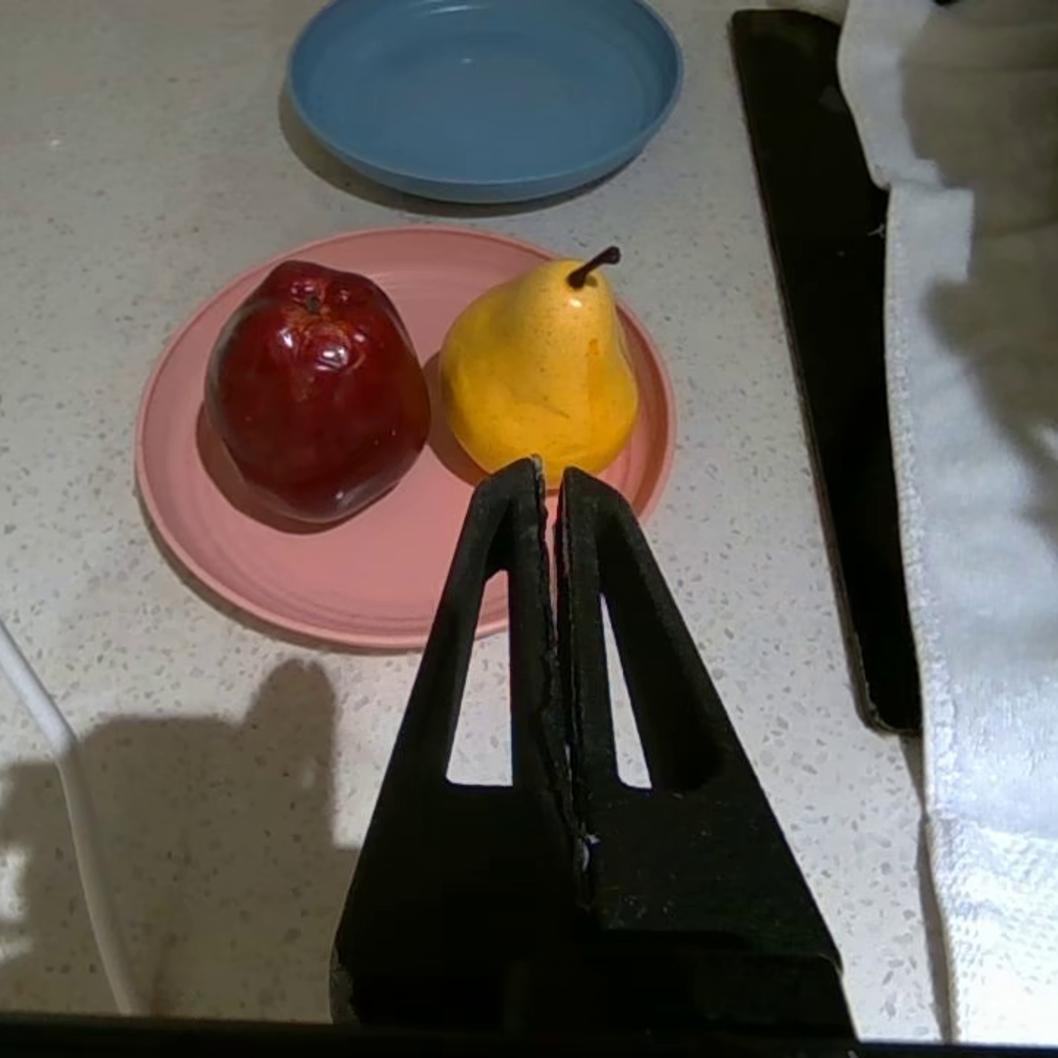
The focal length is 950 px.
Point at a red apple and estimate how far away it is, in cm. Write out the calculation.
Position in the image: (315, 372)
Edges: (259, 288), (377, 496)
Span in the image = sqrt((377 - 259)^2 + (496 - 288)^2) = 239 px
True span ≈ 7.0 cm
Distance from the camera = focal length * true span / span in the image = 950 * 7.0 / 239 = 27.8 cm
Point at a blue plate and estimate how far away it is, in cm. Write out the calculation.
Position in the image: (484, 100)
Edges: (293, 101), (675, 101)
Span in the image = 675 - 293 = 382 px
True span ≈ 17.4 cm
Distance from the camera = focal length * true span / span in the image = 950 * 17.4 / 382 = 43.3 cm
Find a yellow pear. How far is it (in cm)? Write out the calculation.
Position in the image: (537, 365)
Edges: (440, 386), (628, 361)
Span in the image = sqrt((628 - 440)^2 + (386 - 361)^2) = 190 px
True span ≈ 5.9 cm
Distance from the camera = focal length * true span / span in the image = 950 * 5.9 / 190 = 29.5 cm
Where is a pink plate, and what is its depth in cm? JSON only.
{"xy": [341, 582], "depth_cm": 30.3}
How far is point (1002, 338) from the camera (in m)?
0.368
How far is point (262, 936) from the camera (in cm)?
25.1
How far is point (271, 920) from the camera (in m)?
0.253
